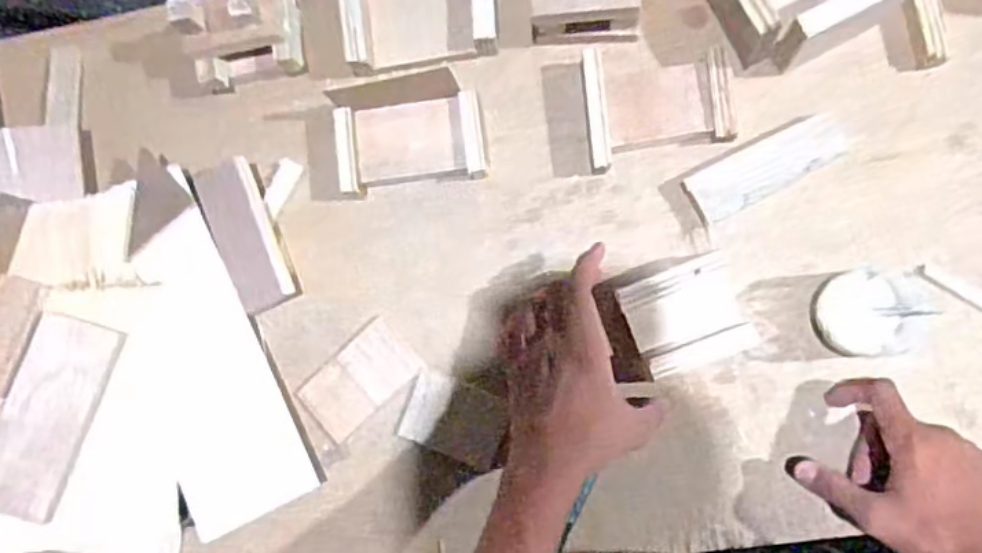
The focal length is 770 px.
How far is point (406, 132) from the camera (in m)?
0.612
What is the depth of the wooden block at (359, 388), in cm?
63.0
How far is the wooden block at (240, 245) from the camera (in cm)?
63.7
